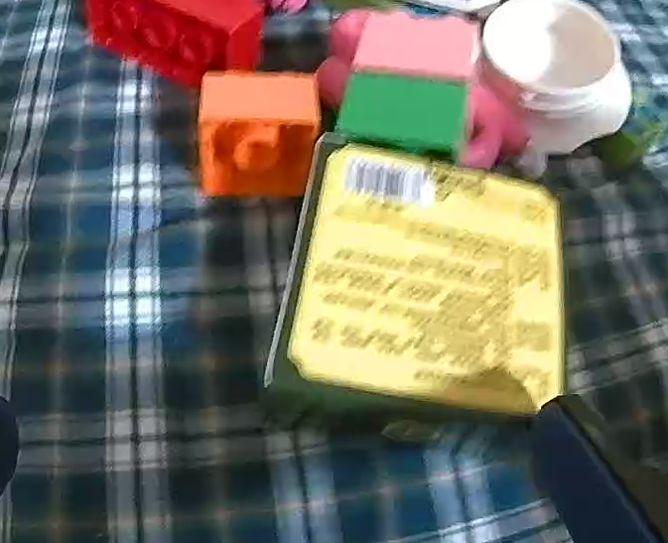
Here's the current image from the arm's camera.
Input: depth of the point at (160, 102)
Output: 19.1 centimetres
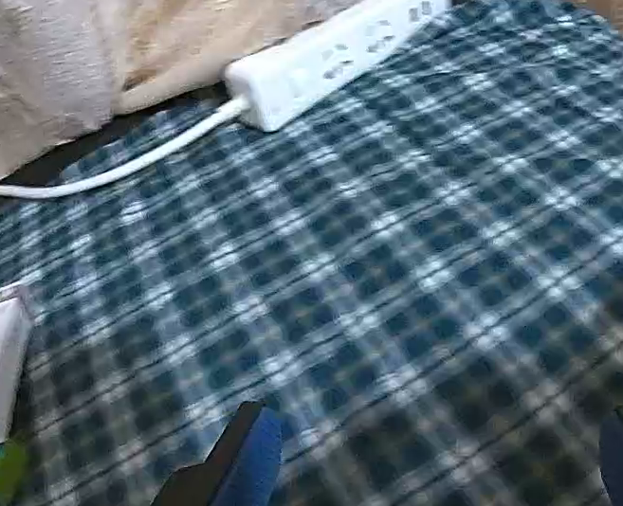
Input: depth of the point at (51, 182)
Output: 39.6 centimetres
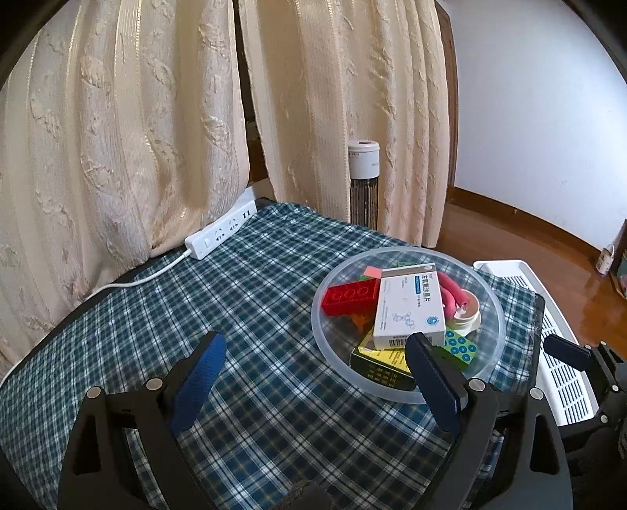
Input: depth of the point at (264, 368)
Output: 24.0 centimetres
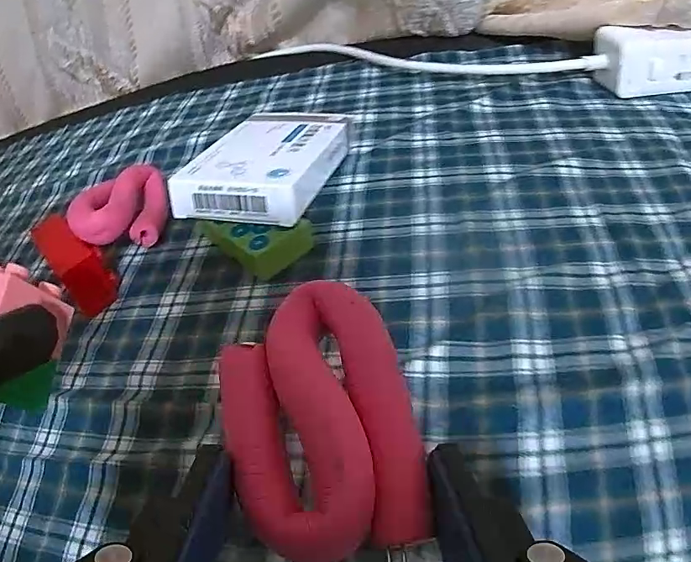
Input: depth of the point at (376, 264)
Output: 22.2 centimetres
